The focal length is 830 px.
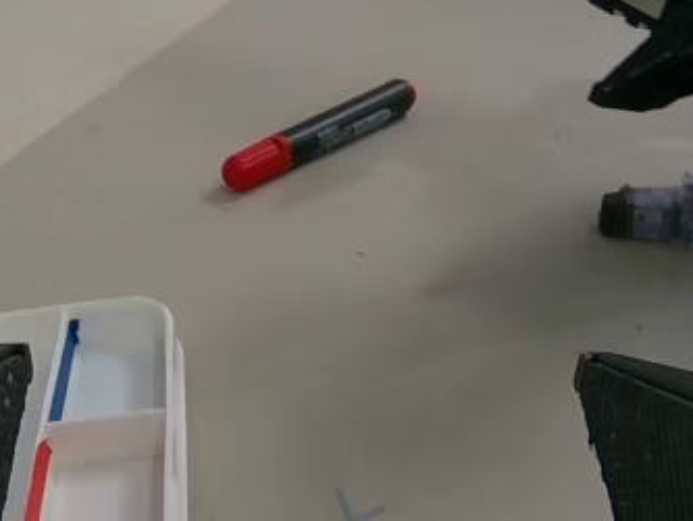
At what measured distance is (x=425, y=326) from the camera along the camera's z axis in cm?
29.2

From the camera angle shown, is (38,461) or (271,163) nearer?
(38,461)

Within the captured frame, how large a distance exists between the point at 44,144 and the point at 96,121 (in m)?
0.038

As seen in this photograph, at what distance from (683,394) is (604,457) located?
0.019 m

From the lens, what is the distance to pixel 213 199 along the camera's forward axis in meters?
0.387

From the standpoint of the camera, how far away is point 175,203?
386 millimetres

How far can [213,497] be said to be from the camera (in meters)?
0.224

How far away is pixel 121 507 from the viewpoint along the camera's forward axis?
0.214m

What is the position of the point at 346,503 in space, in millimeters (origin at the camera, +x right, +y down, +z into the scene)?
(0, 67, 223)

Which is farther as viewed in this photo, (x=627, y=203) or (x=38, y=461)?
(x=627, y=203)

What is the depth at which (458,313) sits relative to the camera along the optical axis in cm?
29.9

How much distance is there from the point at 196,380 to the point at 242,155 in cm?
15.2

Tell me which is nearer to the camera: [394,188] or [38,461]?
[38,461]

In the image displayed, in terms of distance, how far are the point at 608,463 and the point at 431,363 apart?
6.88 inches

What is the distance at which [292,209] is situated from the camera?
373 millimetres

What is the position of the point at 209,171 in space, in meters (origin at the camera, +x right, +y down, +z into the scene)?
(-0.070, -0.044, 0.415)

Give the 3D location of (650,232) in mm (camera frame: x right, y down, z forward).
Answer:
(115, -10, 331)

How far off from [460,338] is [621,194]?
0.317ft

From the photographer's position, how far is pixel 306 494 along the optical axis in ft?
0.740

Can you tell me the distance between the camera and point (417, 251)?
33.8 centimetres

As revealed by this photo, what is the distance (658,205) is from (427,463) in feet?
0.496
